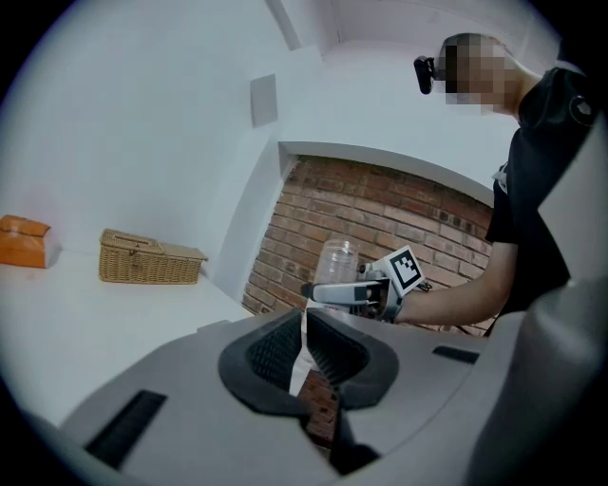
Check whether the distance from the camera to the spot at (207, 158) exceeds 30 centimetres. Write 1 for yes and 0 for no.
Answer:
1
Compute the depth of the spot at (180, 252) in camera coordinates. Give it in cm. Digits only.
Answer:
36.5
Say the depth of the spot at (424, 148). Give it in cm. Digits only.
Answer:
34.5
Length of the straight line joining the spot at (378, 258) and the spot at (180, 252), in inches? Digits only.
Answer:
26.3
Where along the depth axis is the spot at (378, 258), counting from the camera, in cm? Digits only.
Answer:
48.7
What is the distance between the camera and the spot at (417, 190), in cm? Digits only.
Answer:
47.2
